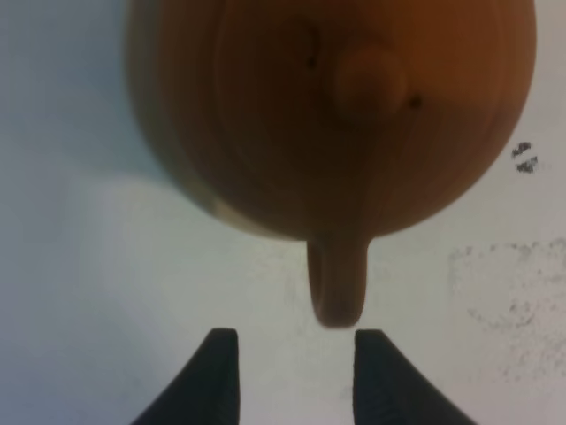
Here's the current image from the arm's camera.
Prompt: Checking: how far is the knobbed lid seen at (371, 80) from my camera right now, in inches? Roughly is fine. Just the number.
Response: 4

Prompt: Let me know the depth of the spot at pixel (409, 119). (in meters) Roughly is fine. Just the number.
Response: 0.10

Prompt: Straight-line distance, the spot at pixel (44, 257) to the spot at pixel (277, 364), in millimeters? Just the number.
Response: 91

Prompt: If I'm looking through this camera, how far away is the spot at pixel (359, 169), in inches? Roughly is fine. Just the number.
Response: 4

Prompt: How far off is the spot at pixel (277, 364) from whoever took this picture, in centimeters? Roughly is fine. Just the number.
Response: 20

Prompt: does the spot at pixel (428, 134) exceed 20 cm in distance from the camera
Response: no

